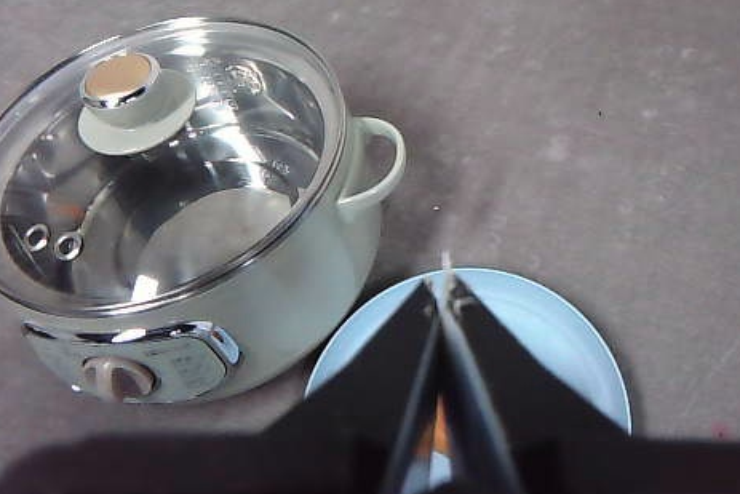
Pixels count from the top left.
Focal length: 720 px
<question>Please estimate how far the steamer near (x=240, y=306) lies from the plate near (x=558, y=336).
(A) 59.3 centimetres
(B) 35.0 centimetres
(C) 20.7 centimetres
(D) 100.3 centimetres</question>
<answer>C</answer>
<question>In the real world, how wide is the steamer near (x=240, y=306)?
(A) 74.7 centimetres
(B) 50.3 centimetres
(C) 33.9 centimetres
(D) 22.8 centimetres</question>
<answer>D</answer>
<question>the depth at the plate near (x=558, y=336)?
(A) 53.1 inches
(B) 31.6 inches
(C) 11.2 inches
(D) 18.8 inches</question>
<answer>D</answer>
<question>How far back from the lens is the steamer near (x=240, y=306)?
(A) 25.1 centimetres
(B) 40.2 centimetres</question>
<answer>B</answer>
